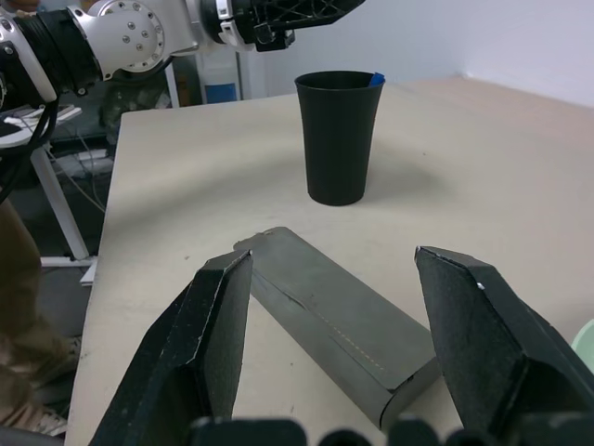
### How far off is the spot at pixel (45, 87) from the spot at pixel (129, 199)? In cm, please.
Close to 14 centimetres.

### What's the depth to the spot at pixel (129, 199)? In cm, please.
38 centimetres.

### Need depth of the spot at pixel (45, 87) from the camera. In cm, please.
Depth: 27 centimetres.

